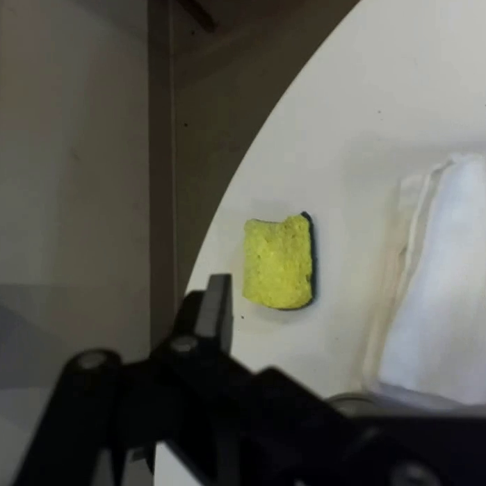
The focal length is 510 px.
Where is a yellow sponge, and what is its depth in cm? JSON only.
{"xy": [277, 245], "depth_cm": 37.4}
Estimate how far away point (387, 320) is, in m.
0.340
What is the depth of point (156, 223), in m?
1.590
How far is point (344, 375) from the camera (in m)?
0.353
